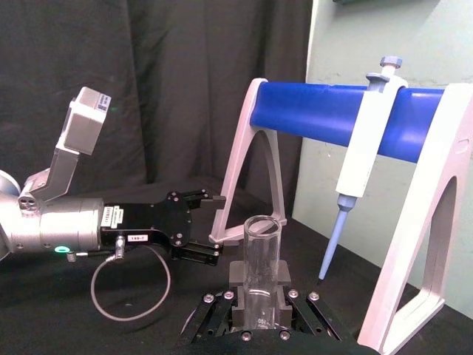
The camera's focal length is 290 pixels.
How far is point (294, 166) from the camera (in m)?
1.01
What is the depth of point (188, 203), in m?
0.38
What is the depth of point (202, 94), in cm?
78.8
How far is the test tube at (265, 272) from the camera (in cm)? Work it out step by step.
Actual size ≈ 1.6 cm
Endpoints: (244, 272), (277, 272)
Size in pixels = 277 - 244 = 33 px
Depth = focal length × actual size / size in pixels = 290 × 1.6 / 33 = 14.1 cm
